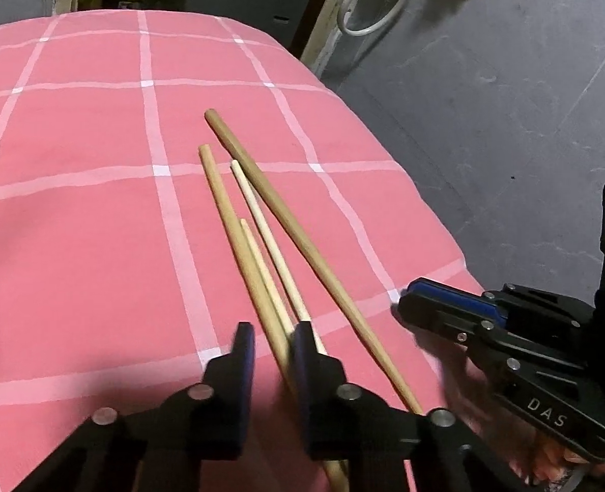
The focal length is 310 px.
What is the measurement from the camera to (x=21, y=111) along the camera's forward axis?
128 mm

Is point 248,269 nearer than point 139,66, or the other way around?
point 248,269

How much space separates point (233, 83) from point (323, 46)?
2.408 feet

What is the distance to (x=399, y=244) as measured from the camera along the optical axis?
20.0 cm

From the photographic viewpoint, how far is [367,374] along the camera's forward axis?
0.135m

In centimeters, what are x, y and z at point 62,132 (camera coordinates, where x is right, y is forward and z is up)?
(-14.1, 13.8, 7.0)

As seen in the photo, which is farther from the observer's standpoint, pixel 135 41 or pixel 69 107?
pixel 135 41

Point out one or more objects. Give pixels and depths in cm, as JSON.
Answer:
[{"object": "pink checked cloth", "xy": [64, 214], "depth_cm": 11.7}]

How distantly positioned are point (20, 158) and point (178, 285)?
12.4 cm

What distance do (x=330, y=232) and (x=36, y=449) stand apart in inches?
7.08

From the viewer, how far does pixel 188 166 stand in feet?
0.542

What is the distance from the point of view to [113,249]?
0.394 feet

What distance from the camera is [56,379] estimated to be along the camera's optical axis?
81 millimetres

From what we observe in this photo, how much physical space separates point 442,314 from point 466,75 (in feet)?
2.259

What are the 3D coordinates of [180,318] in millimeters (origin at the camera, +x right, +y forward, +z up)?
(-49, 118, -30)

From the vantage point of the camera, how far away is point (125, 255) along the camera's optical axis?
0.399 ft

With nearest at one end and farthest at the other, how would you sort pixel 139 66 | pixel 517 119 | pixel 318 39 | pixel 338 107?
pixel 139 66 → pixel 338 107 → pixel 517 119 → pixel 318 39

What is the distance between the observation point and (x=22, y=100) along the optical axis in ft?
0.433
